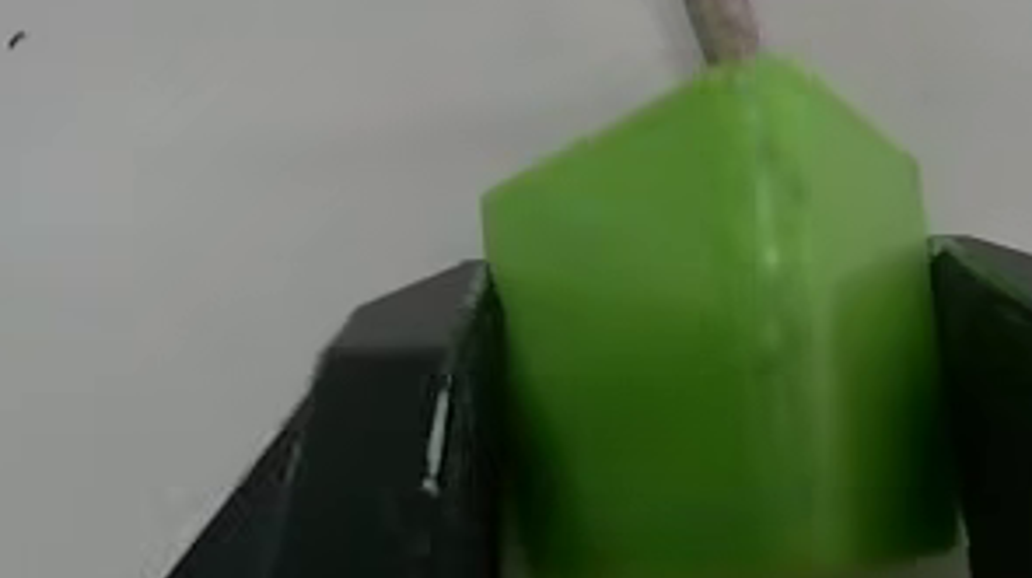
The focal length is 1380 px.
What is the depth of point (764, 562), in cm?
7.6
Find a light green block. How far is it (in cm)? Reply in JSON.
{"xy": [708, 327], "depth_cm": 7.9}
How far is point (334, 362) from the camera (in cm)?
7.7
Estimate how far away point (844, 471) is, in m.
0.078
